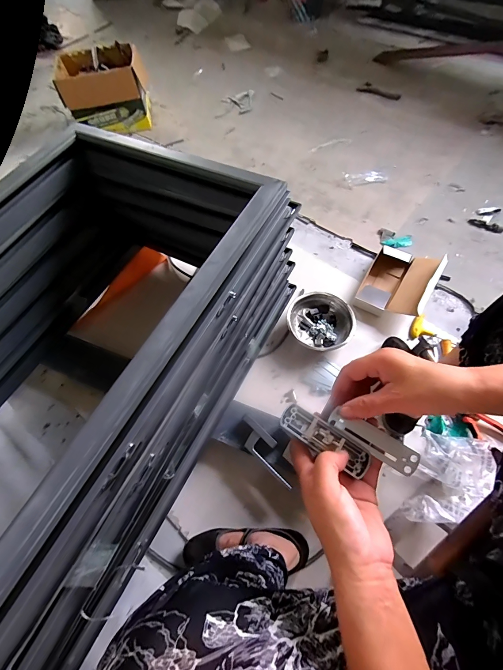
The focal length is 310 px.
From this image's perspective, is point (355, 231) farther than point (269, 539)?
Yes

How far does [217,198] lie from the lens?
651 mm

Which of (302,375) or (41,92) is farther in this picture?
(41,92)

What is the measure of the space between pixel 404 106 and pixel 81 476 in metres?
1.945

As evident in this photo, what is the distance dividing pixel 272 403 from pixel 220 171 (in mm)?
573

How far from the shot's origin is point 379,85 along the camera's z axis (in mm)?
1554

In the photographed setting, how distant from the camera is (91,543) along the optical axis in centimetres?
39.8

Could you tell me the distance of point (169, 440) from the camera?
0.503m

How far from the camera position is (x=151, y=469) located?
0.473 metres

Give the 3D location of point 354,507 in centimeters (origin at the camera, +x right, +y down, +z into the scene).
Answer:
(9.0, 15.1, 27.0)

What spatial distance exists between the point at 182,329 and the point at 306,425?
219mm

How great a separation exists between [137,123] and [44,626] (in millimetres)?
1745

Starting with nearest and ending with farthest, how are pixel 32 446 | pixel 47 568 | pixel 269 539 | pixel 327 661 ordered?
pixel 327 661 → pixel 47 568 → pixel 269 539 → pixel 32 446

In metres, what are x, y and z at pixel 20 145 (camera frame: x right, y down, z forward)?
(-1.173, -0.965, 1.570)

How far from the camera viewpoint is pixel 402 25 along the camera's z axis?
1775mm

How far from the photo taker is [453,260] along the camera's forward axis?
1003 millimetres

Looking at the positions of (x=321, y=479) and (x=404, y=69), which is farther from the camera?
(x=404, y=69)

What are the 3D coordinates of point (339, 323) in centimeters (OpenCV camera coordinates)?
(25.5, -3.3, 89.2)

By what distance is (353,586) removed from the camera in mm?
241

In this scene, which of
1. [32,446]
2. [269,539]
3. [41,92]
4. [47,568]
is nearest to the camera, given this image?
[47,568]

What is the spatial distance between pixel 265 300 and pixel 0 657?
0.646 meters

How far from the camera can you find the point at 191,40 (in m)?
1.854

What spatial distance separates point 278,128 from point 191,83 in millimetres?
619
